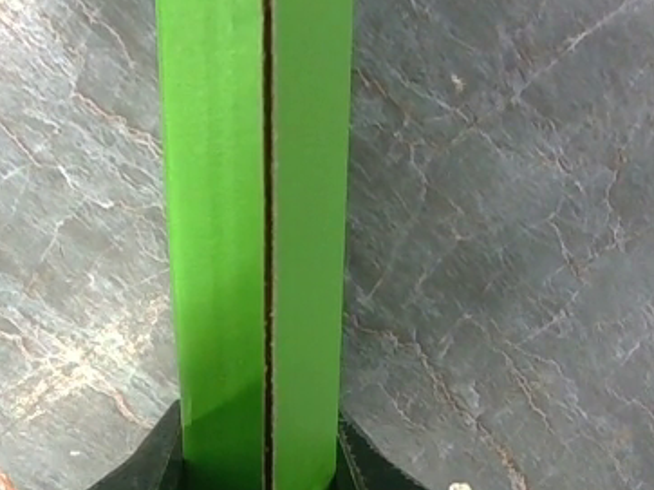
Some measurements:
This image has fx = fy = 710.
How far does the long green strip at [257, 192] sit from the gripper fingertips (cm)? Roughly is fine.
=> roughly 7 centimeters
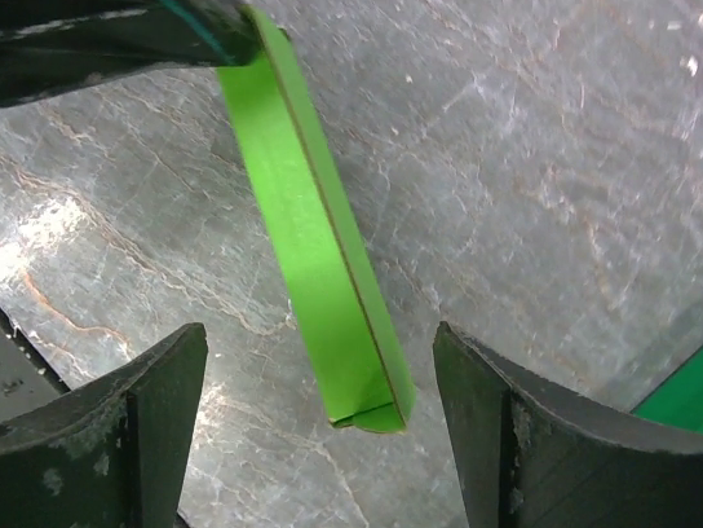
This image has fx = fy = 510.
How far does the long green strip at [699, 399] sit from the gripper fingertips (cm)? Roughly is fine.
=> roughly 21 centimeters
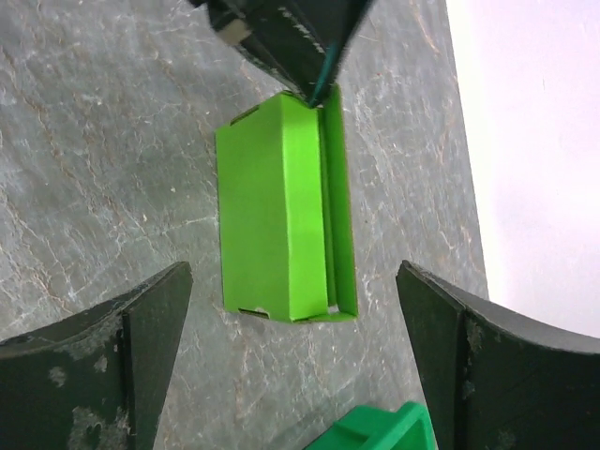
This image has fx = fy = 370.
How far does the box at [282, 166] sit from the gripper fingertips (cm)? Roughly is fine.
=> roughly 7 centimeters
